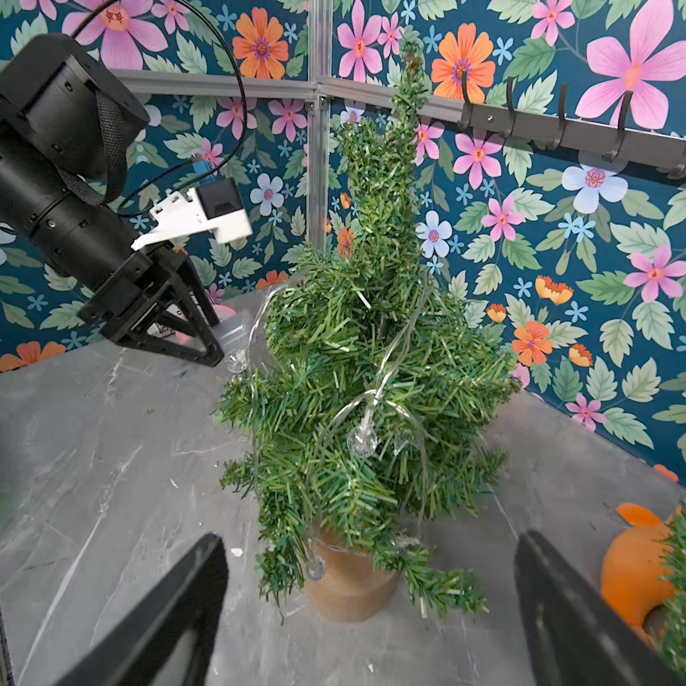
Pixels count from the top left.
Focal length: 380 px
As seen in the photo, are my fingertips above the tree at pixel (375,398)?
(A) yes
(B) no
B
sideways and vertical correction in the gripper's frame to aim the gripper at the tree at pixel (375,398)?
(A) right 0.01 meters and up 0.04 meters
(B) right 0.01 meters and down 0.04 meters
B
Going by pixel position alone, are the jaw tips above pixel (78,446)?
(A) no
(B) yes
A
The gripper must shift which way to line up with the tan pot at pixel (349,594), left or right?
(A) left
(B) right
A
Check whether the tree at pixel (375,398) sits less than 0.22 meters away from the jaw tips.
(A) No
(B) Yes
B
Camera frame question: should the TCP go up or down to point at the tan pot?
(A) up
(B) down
B
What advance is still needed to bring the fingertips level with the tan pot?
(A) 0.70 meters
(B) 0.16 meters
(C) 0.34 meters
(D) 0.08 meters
B
